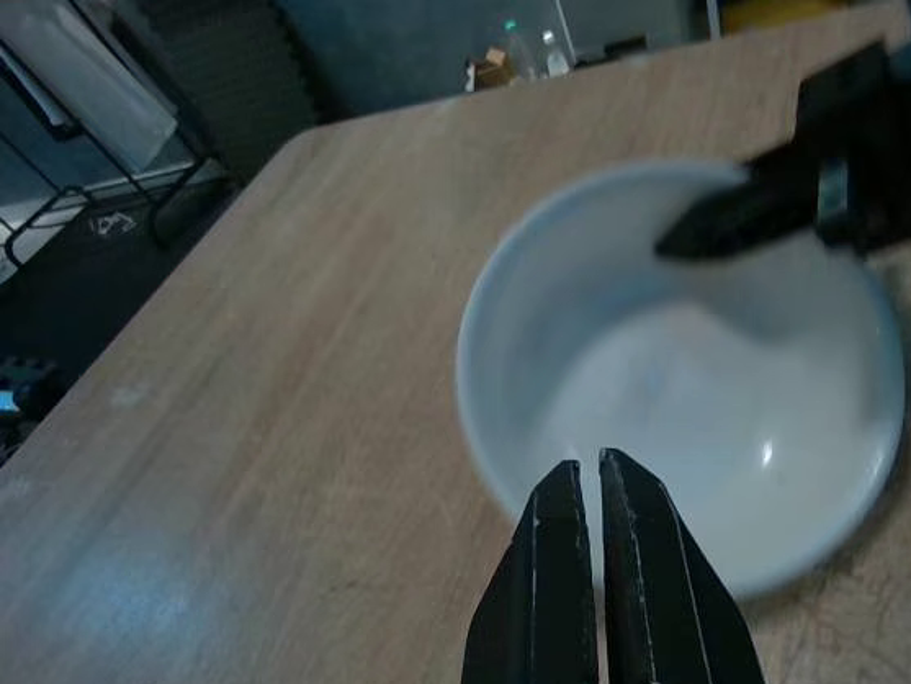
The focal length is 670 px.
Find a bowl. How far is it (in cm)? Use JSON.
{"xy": [746, 377], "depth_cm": 24.2}
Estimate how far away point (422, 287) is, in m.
0.398
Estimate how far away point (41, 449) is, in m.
0.421
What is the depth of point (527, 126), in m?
0.485
